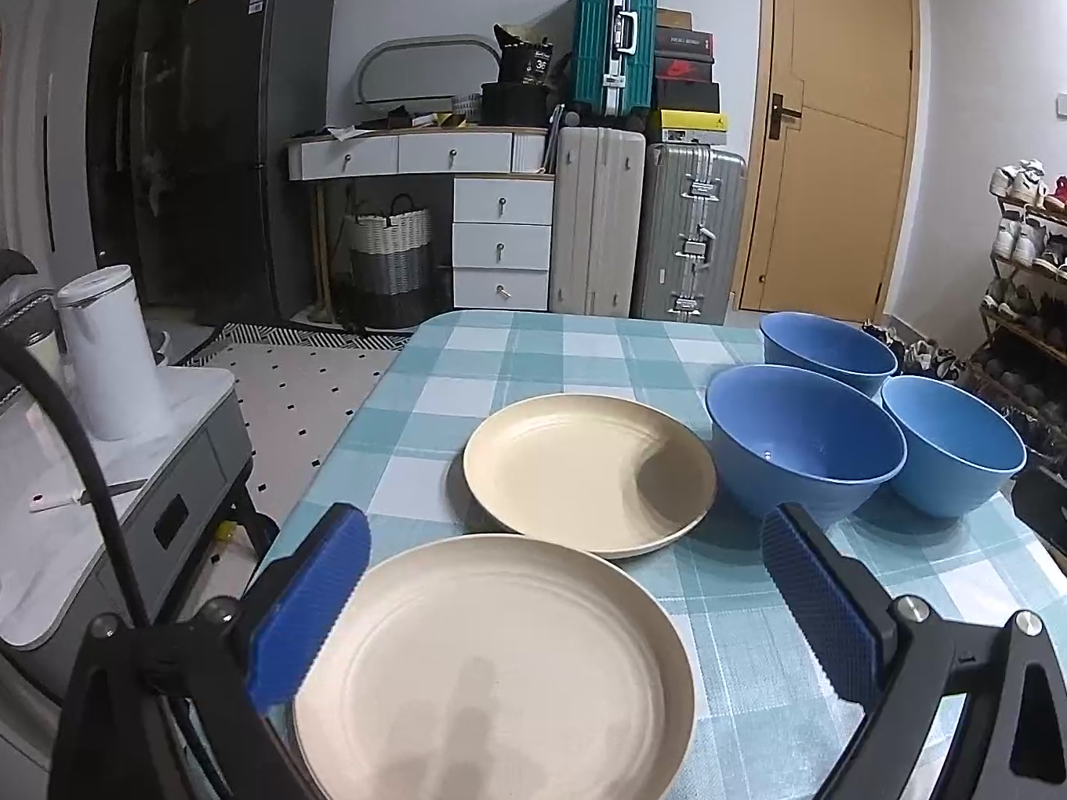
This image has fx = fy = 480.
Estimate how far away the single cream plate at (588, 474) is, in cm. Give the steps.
Actual span: about 19.8 cm
Edges: (468, 438), (712, 505)
Apparent span = sqrt((712 - 468)^2 + (505 - 438)^2) = 253 px
Depth = focal length * actual span / apparent span = 480 * 19.8 / 253 = 37.6 cm
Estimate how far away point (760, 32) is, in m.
1.64
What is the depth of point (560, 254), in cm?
163.8
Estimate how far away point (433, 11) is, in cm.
159.4
